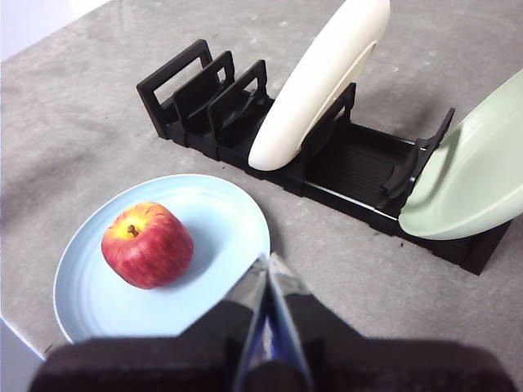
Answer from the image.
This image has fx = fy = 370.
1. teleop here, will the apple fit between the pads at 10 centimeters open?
Yes.
